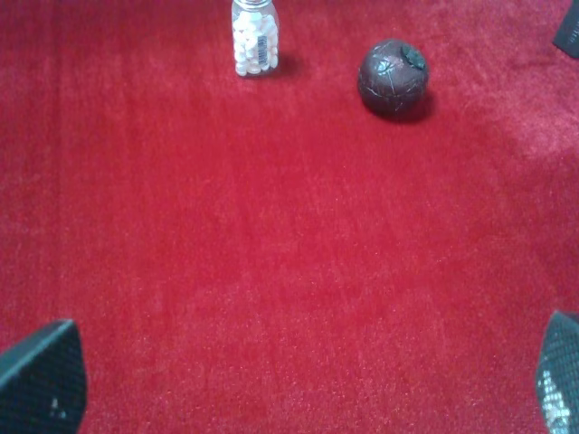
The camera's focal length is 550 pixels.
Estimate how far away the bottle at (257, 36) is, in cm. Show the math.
Real size ≈ 3.8 cm
Endpoints: (233, 38), (278, 36)
Size in pixels = √((278 - 233)² + (38 - 36)²) = 45 px
Depth = focal length × real size / size in pixels = 550 × 3.8 / 45 = 46.4 cm
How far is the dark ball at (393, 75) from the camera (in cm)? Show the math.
Real size ≈ 6.0 cm
Endpoints: (365, 104), (418, 51)
Size in pixels = √((418 - 365)² + (104 - 51)²) = 75 px
Depth = focal length × real size / size in pixels = 550 × 6.0 / 75 = 44.0 cm
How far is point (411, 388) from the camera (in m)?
0.36
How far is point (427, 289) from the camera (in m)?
0.40
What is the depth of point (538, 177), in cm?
45.7
